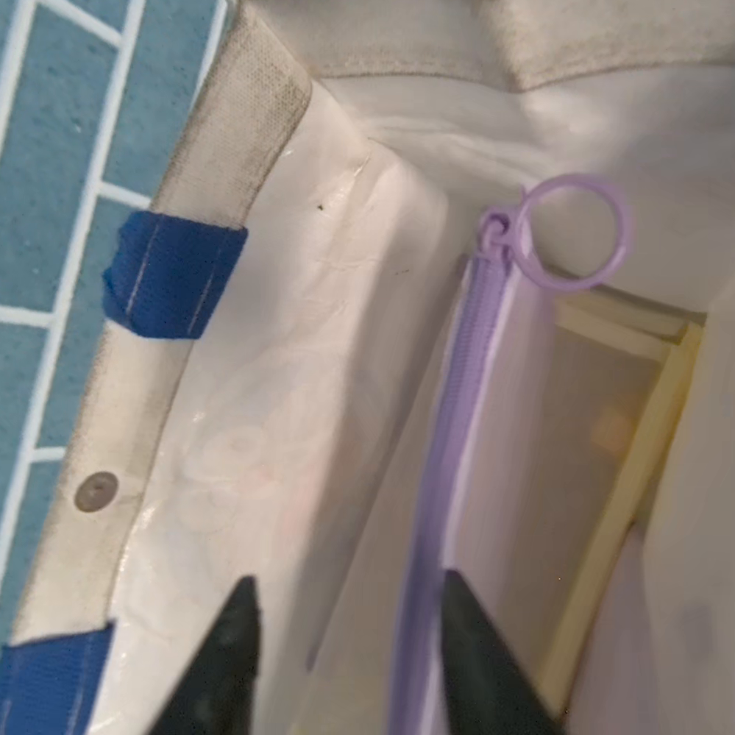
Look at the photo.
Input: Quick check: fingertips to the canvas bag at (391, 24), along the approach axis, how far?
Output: 6.3 cm.
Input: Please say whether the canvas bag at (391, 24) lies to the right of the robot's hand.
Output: Yes.
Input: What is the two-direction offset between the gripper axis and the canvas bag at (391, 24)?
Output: Right by 1.1 cm / up by 9.1 cm.
